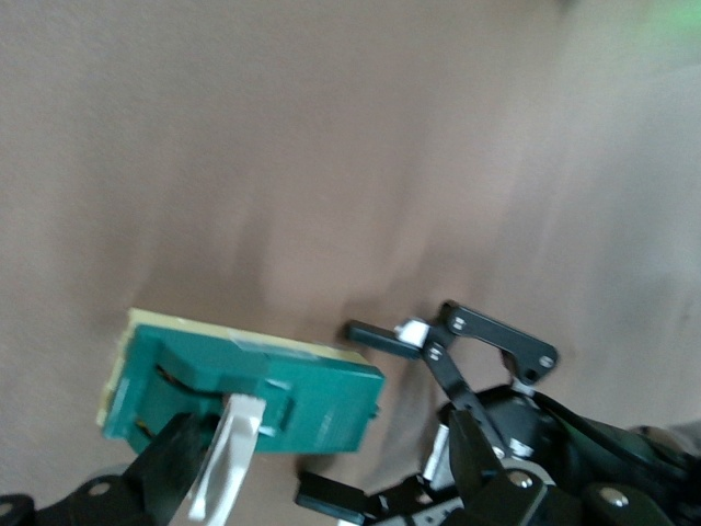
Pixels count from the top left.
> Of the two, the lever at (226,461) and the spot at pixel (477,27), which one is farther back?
The spot at pixel (477,27).
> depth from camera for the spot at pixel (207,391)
About 15.2 centimetres.
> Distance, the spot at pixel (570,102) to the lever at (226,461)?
About 29.4 centimetres.
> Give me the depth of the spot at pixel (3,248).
About 14.8 centimetres.
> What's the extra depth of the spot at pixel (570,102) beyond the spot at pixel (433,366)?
About 6.4 centimetres.
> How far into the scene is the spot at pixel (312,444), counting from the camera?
About 19.5 centimetres.
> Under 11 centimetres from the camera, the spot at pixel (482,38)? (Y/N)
N.
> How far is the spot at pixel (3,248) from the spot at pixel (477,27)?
About 24.3 centimetres.
